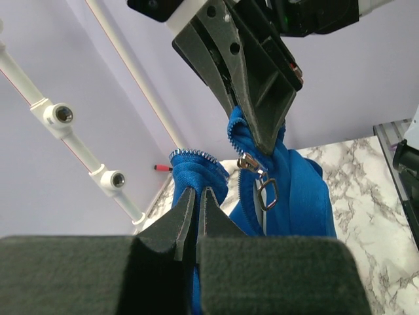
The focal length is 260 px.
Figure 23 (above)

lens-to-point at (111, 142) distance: 83.3 centimetres
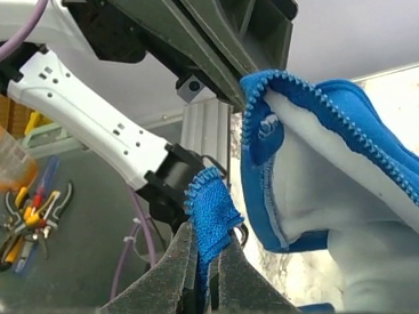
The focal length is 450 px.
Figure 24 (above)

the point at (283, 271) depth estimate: 57.3 centimetres
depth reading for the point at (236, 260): 10.5 centimetres
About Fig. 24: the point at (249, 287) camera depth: 8.8 centimetres
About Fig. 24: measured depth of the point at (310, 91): 14.0 centimetres
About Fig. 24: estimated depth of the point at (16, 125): 231.4 centimetres
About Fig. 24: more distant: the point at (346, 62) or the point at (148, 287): The point at (346, 62)
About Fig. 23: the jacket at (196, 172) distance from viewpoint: 14.9 centimetres
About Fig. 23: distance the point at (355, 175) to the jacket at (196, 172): 62.1 centimetres
